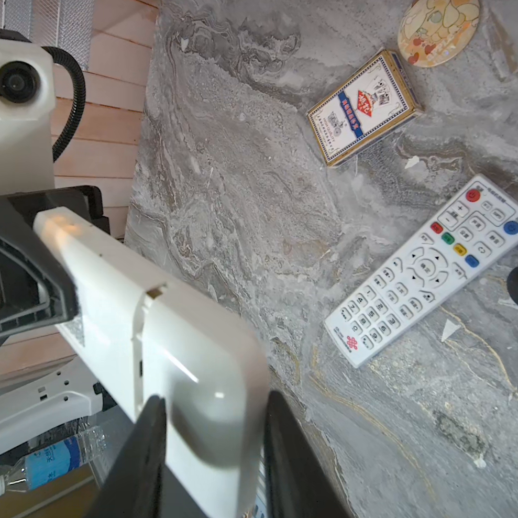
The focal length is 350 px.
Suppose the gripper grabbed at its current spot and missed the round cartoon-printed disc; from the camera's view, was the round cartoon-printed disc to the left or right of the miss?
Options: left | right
right
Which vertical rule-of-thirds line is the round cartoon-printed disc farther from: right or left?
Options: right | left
left
